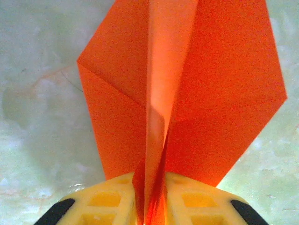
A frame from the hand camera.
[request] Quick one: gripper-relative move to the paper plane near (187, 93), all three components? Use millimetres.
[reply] Right by 19 mm, then up by 31 mm, then forward by 26 mm.
